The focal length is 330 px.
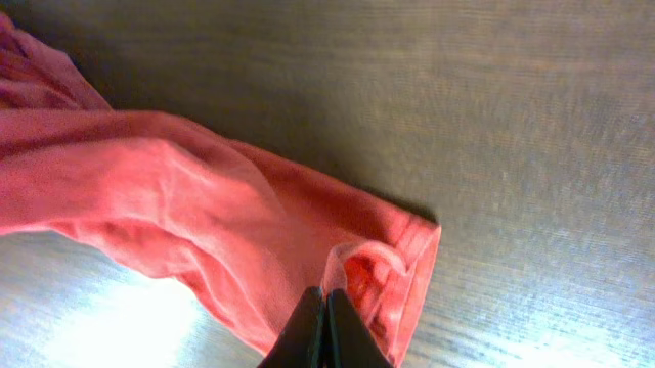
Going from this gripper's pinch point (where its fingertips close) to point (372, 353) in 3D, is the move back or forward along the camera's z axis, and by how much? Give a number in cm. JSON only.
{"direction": "back", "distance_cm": 3.7}

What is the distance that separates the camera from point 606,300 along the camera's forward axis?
0.170 metres

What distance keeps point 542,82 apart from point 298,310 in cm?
17.5

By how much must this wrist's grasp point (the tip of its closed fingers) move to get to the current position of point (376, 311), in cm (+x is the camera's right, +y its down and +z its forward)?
(3.1, 4.1, 10.0)

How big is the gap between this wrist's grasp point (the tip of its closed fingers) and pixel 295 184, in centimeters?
12.1

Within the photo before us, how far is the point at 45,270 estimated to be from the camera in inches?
11.83

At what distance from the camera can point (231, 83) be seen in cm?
23.0

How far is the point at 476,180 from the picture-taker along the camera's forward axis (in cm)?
18.6

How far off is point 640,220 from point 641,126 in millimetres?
46

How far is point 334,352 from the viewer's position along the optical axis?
0.061 m

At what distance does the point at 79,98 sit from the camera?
0.856 ft

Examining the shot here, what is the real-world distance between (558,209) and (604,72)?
0.236 ft

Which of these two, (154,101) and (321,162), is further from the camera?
(154,101)

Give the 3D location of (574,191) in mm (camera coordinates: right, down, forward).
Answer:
(130, 5, 171)

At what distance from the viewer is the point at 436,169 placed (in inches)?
7.55

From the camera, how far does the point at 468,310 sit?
19.1 centimetres

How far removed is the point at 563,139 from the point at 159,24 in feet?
0.909

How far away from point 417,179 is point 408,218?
0.077ft

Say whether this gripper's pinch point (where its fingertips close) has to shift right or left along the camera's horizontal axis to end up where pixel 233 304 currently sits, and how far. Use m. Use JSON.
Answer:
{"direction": "left", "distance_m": 0.058}

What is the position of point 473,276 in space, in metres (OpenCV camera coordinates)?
(0.085, 0.054, 0.189)

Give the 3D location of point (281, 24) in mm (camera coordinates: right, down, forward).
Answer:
(-28, -104, 216)

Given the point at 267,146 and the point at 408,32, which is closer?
the point at 408,32

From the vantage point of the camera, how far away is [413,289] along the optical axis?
0.194 m

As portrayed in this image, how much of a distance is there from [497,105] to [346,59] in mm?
91

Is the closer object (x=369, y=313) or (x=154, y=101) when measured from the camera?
(x=369, y=313)
